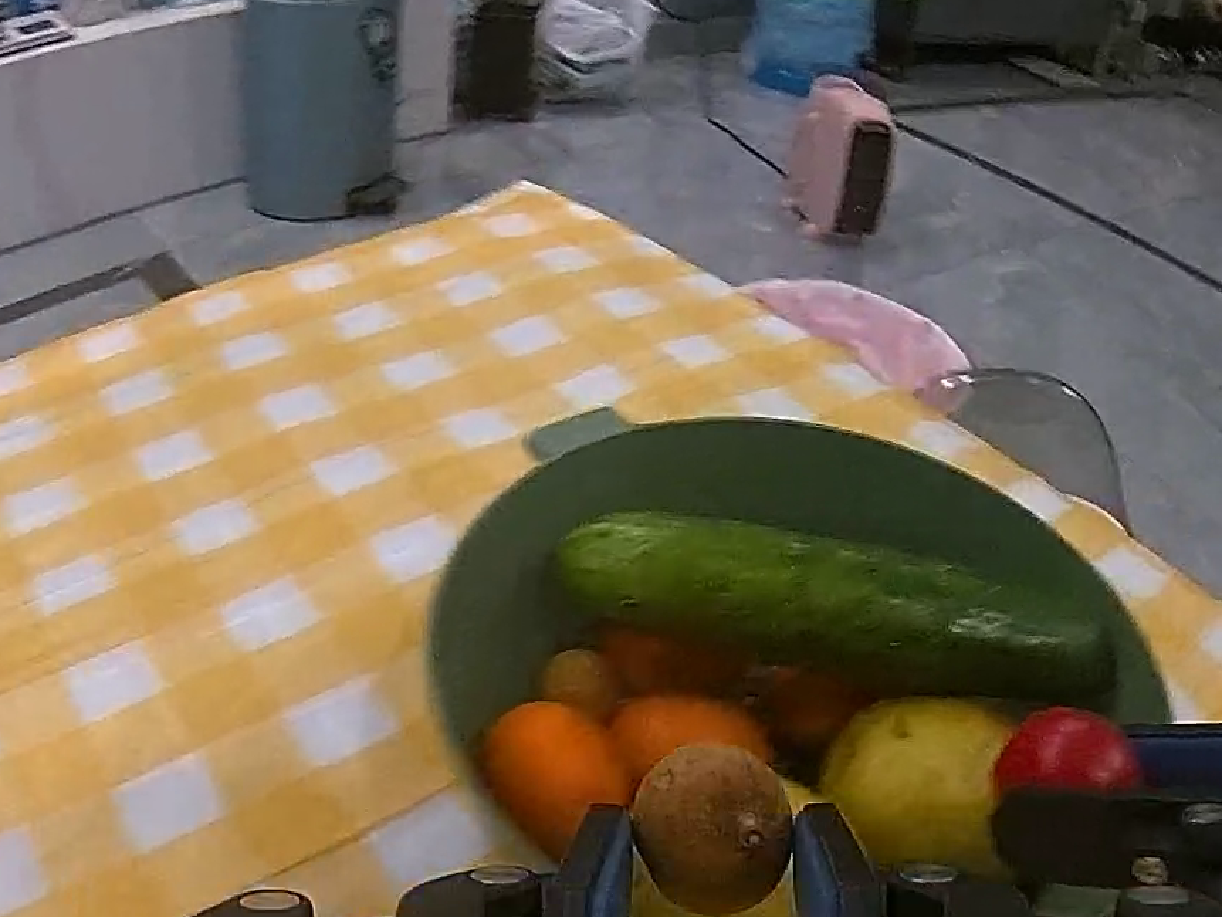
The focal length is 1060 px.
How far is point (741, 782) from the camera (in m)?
0.15
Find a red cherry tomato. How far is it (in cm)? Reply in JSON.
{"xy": [1062, 744], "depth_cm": 19.1}
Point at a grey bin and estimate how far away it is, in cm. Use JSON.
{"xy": [321, 13], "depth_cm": 123.6}
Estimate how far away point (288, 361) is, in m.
0.46
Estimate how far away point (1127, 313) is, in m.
1.62
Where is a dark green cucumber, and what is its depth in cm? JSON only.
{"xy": [873, 615], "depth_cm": 28.0}
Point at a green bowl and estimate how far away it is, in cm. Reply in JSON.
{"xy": [503, 615], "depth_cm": 29.1}
